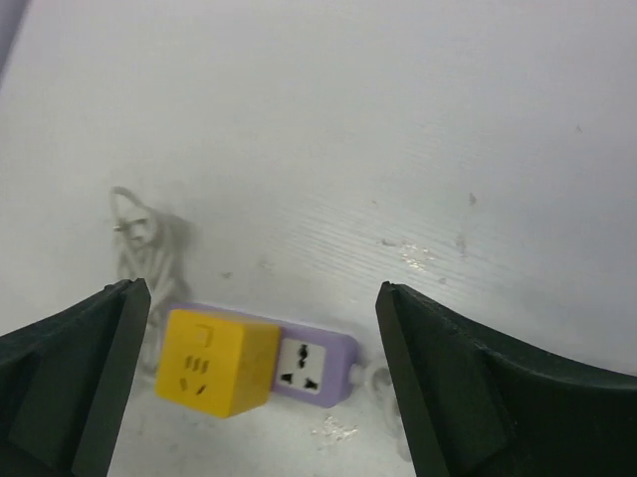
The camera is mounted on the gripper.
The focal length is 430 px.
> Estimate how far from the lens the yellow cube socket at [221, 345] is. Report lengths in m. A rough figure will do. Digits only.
0.27
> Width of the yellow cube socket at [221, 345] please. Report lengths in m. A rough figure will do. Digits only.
0.08
